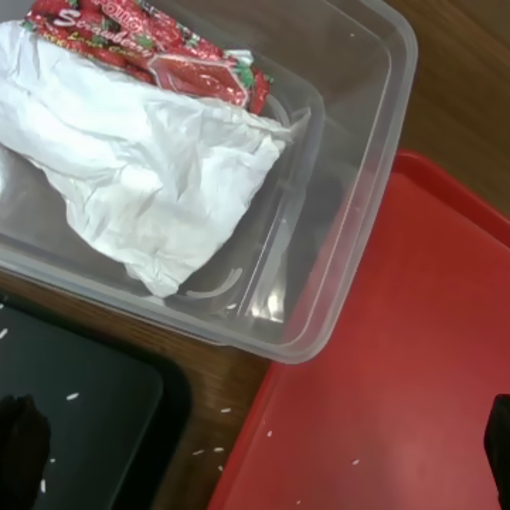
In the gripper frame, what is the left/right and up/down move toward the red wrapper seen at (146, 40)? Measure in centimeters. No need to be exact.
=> left: 7, then up: 7
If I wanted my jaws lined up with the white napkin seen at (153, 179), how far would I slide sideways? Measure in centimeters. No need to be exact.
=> left: 6
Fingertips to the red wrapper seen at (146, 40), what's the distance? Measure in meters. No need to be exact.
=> 0.24
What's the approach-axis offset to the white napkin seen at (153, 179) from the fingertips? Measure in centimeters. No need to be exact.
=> 18
